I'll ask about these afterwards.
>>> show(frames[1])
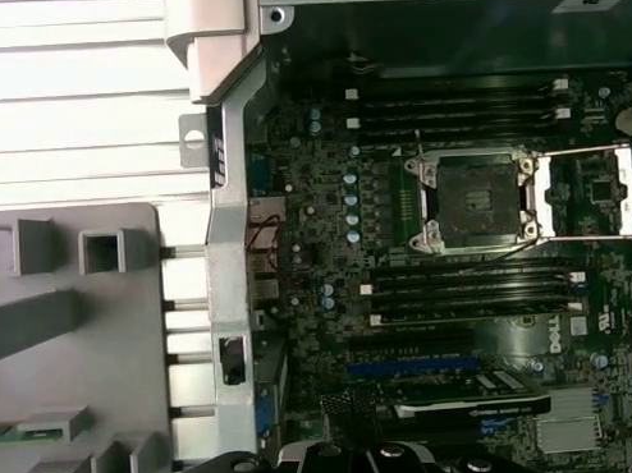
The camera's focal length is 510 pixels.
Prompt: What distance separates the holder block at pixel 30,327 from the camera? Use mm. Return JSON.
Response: {"result_mm": 315}

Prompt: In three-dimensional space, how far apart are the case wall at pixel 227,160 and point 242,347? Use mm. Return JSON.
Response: {"result_mm": 82}

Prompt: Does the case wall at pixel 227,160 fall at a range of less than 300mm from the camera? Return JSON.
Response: {"result": true}

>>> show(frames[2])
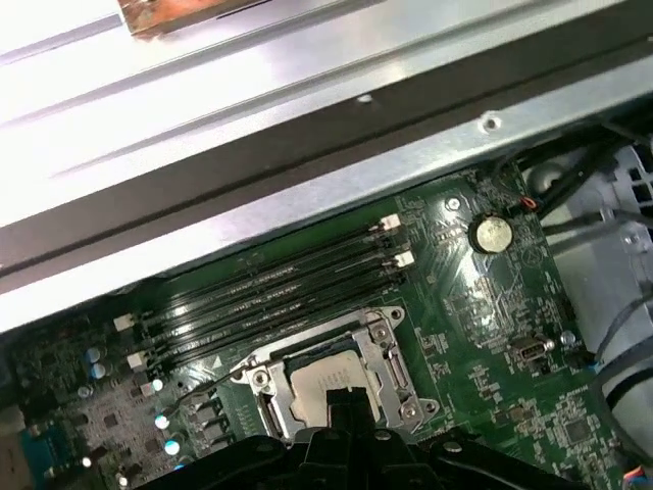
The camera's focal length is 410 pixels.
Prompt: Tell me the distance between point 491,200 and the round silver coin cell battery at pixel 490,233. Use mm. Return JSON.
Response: {"result_mm": 20}

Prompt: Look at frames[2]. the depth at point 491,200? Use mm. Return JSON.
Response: {"result_mm": 229}

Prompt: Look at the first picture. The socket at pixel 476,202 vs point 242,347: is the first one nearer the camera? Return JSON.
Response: {"result": false}

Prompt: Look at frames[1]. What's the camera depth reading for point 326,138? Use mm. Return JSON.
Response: {"result_mm": 360}

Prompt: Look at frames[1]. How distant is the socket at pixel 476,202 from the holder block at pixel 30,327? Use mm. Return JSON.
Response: {"result_mm": 306}

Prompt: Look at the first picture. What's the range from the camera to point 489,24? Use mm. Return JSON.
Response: {"result_mm": 259}

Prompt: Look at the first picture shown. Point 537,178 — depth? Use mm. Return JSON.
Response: {"result_mm": 354}

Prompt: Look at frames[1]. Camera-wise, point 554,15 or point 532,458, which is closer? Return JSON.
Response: {"result": "point 554,15"}

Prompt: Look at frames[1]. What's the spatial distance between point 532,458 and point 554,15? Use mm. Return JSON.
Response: {"result_mm": 296}

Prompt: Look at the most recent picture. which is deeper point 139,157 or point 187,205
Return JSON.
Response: {"result": "point 139,157"}

